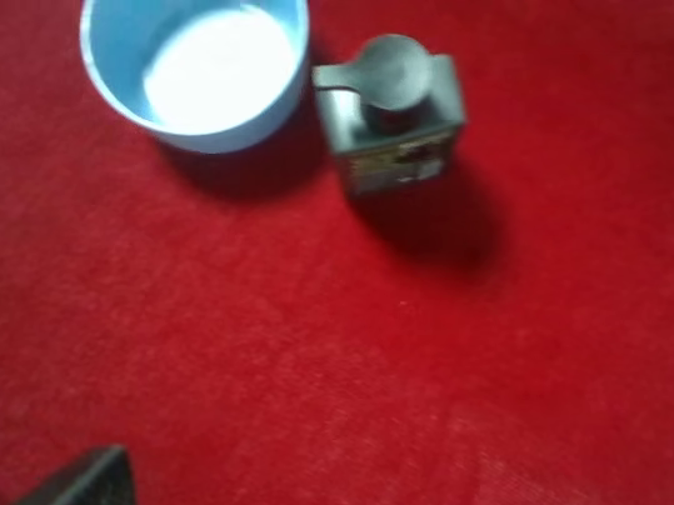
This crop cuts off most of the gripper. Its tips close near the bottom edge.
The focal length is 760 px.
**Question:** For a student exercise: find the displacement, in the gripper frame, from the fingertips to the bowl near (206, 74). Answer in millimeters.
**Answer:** 104 to the left / 23 up / 363 forward

